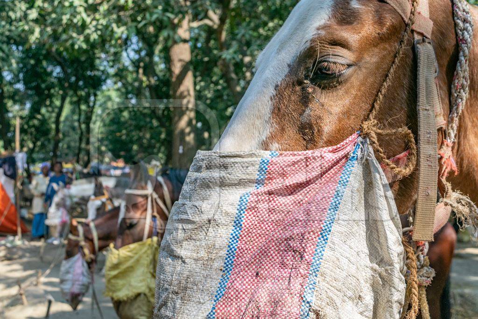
How far apart, point to point, are the yellow sack near (131,271) and the woven plastic feed bag near (74,280)? Round it.
Answer: 58 cm
need distance the spot at pixel (184,254) to the spot at pixel (165,190)
Round it.
Answer: 214 cm
Camera-wise, the yellow sack near (131,271) or the spot at pixel (120,25), which is closer?
Answer: the yellow sack near (131,271)
Estimate how far from the lens the woven plastic feed bag near (74,280) is. Round it.
Answer: 427 cm
What's nearer the camera in this picture, the spot at pixel (165,190) or the spot at pixel (184,254)?
Answer: the spot at pixel (184,254)
How far does the camera sit from the spot at pixel (339,65)? Round it.
Answer: 222 cm
